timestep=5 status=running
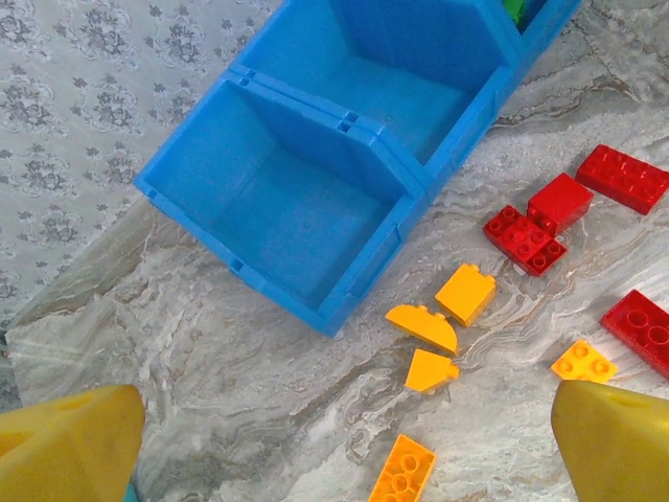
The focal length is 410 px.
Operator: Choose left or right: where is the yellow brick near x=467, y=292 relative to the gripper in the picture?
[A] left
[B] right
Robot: B
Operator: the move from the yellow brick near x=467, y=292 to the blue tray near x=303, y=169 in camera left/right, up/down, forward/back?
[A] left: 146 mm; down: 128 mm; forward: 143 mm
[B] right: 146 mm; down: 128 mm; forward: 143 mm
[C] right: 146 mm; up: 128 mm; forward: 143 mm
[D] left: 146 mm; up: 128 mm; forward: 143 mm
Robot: D
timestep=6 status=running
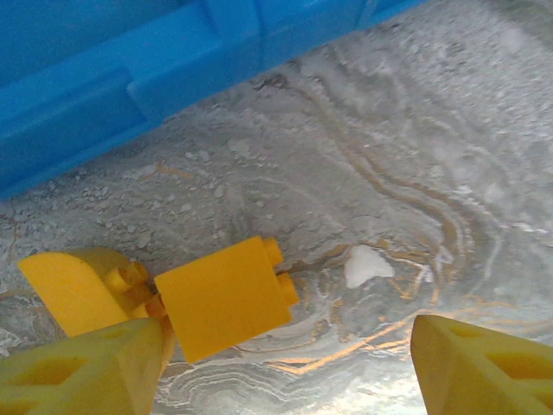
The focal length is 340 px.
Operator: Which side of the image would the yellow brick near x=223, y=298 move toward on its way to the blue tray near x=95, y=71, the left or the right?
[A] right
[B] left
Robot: B
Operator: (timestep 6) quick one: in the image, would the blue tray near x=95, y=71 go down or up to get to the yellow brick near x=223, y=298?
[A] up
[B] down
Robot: B
